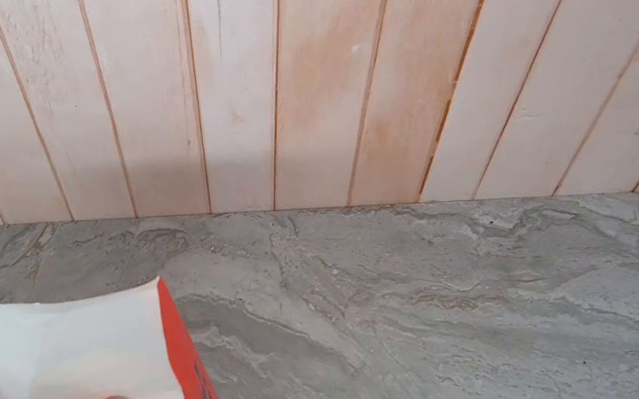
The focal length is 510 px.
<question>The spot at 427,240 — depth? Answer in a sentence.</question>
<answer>Relative to the camera, the spot at 427,240 sits at a depth of 51.2 cm.</answer>
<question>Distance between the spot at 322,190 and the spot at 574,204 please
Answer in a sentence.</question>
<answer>In the real scene, the spot at 322,190 and the spot at 574,204 are separated by 23.0 cm, point to point.</answer>
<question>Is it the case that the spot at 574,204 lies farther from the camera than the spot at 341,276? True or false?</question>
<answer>true</answer>
